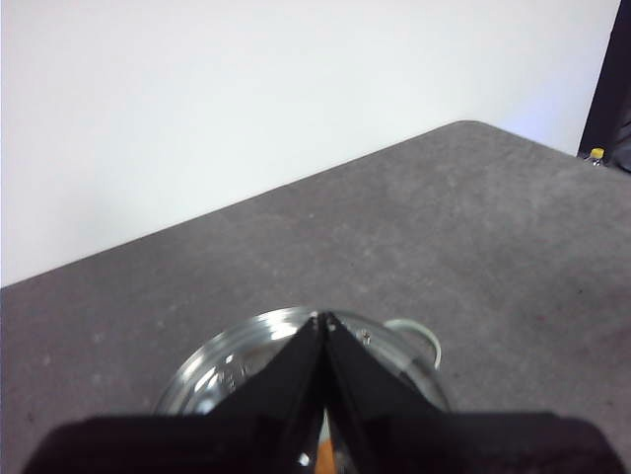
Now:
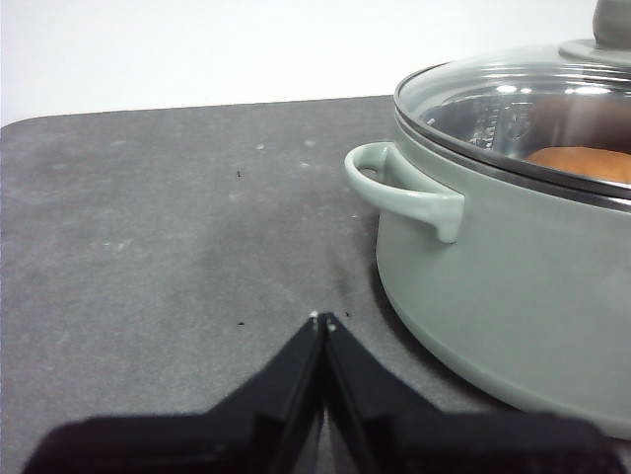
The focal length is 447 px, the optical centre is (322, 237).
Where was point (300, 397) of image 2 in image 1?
on the gripper
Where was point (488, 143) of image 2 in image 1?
hidden
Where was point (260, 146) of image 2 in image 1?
[49, 363]
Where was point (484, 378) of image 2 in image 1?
out of view
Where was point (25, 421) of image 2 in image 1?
out of view
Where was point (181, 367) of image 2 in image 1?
out of view
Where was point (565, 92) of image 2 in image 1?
hidden
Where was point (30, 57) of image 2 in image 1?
out of view
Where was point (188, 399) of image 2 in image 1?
out of view
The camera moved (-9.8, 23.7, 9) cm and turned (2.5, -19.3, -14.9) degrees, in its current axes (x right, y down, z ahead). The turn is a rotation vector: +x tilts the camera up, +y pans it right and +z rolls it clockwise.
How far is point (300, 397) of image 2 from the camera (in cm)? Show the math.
Same point in image 1: it moves with the camera, so can't triangulate
Estimated depth ≈ 8.7 cm
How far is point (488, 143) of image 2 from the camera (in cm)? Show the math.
Same point in image 1: hidden, so can't triangulate
Estimated depth ≈ 33.7 cm
